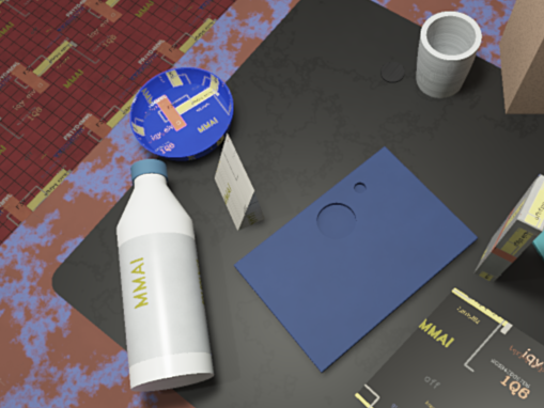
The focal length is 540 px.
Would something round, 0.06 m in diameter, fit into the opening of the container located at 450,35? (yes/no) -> no
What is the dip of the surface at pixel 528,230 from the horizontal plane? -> 89 degrees
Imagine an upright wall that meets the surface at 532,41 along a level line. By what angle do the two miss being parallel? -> 0 degrees
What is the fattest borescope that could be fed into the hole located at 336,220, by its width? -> 0.03 m
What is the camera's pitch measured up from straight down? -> 25 degrees
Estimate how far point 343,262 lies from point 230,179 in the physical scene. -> 0.12 m
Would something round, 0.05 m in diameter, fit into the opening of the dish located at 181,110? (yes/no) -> yes
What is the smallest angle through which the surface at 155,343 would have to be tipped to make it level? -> 2 degrees
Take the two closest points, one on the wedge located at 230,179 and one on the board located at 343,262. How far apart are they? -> 0.02 m
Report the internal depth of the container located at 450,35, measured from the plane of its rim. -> 0.06 m
